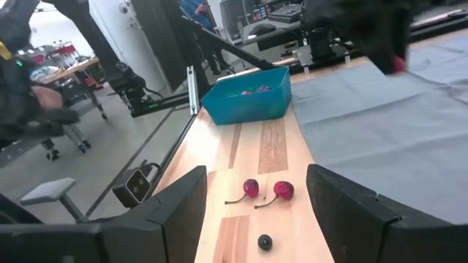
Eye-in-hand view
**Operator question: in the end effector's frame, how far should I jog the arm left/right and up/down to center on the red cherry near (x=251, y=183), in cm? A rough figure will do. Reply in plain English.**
The sideways and vertical offset from the gripper's axis to the red cherry near (x=251, y=183) is 1 cm right and 12 cm down.

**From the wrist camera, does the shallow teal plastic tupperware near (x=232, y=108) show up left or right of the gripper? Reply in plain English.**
Horizontally, the shallow teal plastic tupperware near (x=232, y=108) is offset from the gripper to the left.

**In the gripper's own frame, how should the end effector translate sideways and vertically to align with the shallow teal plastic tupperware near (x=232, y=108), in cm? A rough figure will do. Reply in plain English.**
The in-plane displacement from the gripper axis to the shallow teal plastic tupperware near (x=232, y=108) amounts to 1 cm left and 7 cm down.

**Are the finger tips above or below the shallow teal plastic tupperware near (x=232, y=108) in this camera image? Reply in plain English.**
The finger tips appear below the shallow teal plastic tupperware near (x=232, y=108) in the camera image.

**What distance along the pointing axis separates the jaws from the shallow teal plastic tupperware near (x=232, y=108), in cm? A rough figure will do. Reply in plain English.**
The fingertips would draw even with the shallow teal plastic tupperware near (x=232, y=108) after a forward move of 40 cm.

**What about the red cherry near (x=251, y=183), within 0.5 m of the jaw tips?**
Yes

